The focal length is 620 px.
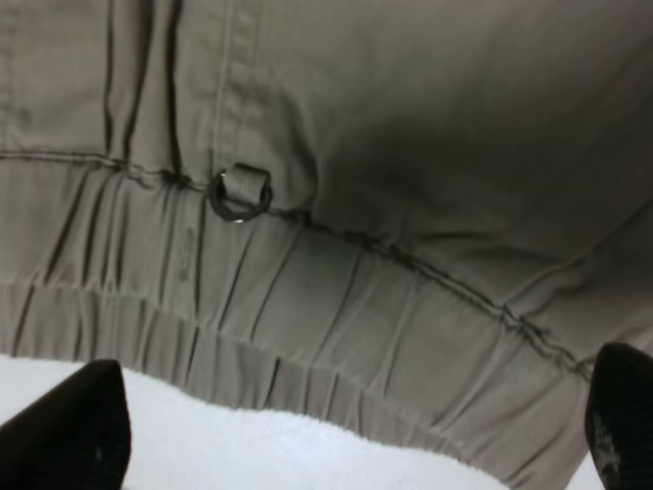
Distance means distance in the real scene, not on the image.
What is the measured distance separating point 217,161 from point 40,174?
5.9cm

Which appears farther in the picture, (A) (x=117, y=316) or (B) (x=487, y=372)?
(A) (x=117, y=316)

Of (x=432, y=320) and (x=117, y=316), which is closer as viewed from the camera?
(x=432, y=320)

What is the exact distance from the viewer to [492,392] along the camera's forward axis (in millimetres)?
174

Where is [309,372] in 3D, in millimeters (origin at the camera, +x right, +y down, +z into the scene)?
(-5, 42, 203)

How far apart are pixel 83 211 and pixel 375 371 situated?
0.337 feet

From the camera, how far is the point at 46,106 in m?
0.195

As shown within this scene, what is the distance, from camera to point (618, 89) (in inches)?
6.43

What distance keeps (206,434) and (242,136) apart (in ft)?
0.346

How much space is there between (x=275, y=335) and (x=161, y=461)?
3.02 inches

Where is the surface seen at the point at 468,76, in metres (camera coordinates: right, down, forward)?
(0.038, -0.044, 0.166)

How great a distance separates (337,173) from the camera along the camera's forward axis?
17.9 centimetres

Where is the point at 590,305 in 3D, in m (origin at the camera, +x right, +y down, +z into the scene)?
(0.070, 0.017, 0.166)

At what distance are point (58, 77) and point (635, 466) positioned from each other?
0.182 m

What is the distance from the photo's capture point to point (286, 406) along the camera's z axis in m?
0.207

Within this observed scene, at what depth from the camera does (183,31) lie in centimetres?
18.0

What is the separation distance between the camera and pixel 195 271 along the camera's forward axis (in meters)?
0.187

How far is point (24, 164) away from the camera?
199 millimetres

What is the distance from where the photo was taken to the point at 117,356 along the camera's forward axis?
21.7 cm

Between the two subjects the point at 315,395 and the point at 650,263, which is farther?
the point at 315,395

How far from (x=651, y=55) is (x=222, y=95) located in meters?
0.115
